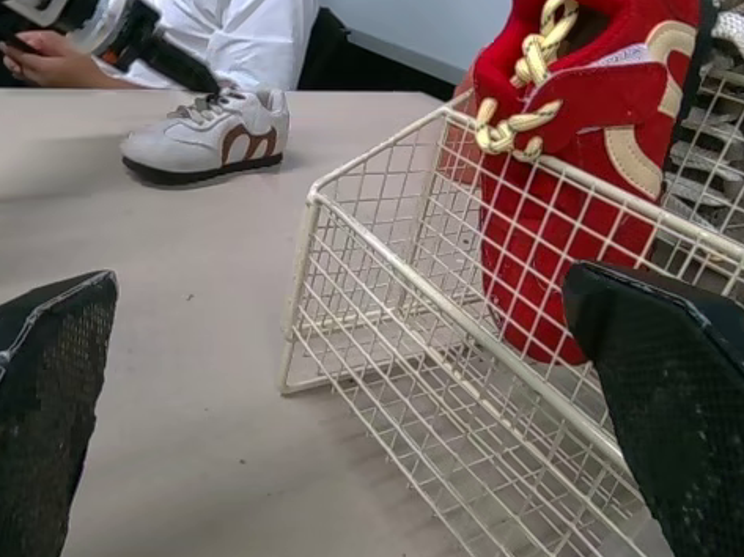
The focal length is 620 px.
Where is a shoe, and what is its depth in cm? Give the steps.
Pixel: (227, 132)
Opposite edges: (123, 155), (288, 120)
Span in pixels = sqrt((288 - 123)^2 + (155 - 120)^2) = 169 px
True span: about 14.2 cm
Depth = focal length * true span / span in pixels = 620 * 14.2 / 169 = 52.1 cm
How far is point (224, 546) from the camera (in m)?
0.22
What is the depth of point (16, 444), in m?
0.07
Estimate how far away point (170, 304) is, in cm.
33.7
